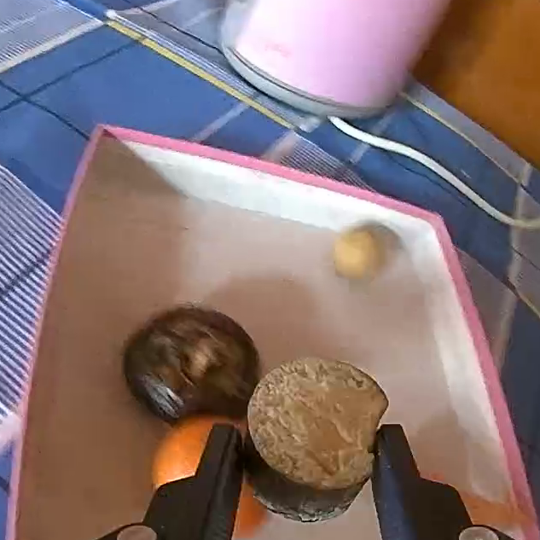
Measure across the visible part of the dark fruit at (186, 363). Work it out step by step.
Actual size ≈ 4.8 cm
Endpoints: (122, 368), (260, 359)
Size in the image = √((260 - 122)² + (368 - 359)²) = 138 px
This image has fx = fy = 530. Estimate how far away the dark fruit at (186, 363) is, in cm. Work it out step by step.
Distance = focal length × actual size / size in the image = 530 × 4.8 / 138 = 18.4 cm
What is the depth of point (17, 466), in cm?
12.1
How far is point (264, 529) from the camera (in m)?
0.169
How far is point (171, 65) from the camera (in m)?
0.315
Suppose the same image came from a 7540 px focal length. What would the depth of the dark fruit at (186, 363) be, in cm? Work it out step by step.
Distance = focal length × actual size / size in the image = 7540 × 4.8 / 138 = 262.3 cm
